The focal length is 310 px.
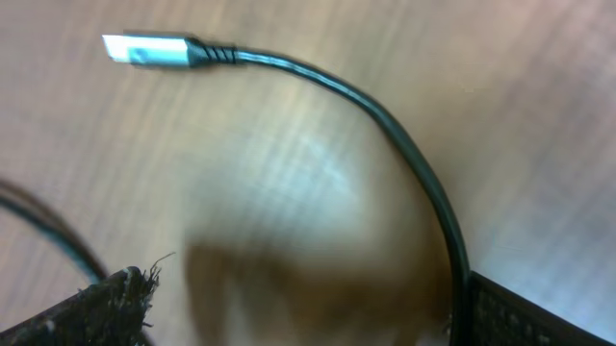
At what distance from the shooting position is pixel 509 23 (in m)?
0.10

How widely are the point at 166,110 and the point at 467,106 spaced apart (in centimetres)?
10.8

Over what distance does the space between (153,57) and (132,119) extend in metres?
0.03

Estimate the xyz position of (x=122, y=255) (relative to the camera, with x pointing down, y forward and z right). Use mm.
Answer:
(34, 126, -74)

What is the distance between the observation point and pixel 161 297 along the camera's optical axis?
0.12 metres

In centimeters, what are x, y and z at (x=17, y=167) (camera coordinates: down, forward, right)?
(-0.2, 13.7, -12.7)

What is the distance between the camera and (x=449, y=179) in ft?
0.33

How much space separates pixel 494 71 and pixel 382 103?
0.116 ft

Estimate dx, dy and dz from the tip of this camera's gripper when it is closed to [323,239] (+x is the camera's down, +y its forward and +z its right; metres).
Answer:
(-0.011, 0.014, 0.007)

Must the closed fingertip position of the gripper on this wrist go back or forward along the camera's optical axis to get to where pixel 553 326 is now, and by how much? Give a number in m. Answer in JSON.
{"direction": "back", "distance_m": 0.032}

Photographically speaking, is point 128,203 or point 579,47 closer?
point 579,47

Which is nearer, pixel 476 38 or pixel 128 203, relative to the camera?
pixel 476 38

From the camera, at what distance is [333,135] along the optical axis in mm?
108

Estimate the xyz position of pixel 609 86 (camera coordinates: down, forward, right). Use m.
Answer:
(-0.025, 0.091, 0.090)

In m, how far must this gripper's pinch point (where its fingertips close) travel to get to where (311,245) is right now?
0.02

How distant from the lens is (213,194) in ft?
0.39

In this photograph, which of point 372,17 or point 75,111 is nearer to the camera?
point 372,17

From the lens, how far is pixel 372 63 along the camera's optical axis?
0.346ft

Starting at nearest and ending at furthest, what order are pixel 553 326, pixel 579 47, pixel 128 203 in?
pixel 553 326, pixel 579 47, pixel 128 203

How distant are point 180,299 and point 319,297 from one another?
5.5 centimetres

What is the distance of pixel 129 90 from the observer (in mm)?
125

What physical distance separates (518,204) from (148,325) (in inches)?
5.55

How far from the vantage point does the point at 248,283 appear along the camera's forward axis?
115 mm

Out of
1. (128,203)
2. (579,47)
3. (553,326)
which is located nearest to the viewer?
(553,326)

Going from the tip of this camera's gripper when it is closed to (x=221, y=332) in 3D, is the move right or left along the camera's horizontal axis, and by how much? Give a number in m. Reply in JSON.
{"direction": "left", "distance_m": 0.031}

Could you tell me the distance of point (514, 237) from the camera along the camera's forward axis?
0.317 ft

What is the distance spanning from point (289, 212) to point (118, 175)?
7.3 centimetres
